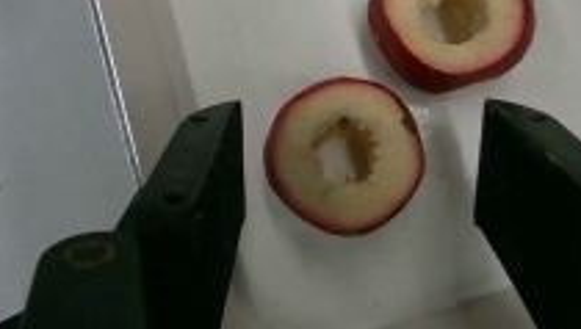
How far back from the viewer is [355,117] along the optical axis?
0.109 metres

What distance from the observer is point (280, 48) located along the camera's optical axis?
128 millimetres

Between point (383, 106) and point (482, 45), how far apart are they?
0.021 m

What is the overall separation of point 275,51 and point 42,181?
57 mm

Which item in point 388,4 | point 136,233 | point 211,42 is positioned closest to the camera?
point 136,233

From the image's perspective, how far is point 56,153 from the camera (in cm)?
13.1

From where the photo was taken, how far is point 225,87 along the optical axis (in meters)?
0.128

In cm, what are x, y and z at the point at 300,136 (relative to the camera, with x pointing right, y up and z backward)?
(0.2, 0.5, -10.9)

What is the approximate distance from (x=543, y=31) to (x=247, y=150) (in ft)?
0.224

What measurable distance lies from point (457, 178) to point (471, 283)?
21 mm

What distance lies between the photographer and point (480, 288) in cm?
12.4

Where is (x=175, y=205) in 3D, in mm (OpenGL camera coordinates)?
(-13, -5, -71)

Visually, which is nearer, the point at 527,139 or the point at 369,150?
the point at 527,139

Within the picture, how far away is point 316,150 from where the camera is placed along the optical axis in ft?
0.367

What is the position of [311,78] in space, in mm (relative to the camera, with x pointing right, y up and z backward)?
(5, 18, -127)

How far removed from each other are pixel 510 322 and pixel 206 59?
3.16 inches

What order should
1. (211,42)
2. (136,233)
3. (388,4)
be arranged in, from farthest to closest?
1. (211,42)
2. (388,4)
3. (136,233)

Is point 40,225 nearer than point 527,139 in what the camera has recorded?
No

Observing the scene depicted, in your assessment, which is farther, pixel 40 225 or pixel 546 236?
pixel 40 225

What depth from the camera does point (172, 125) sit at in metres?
0.127

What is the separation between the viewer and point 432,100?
0.126 metres

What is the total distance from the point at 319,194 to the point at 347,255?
23 mm

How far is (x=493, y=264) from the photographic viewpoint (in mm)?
124
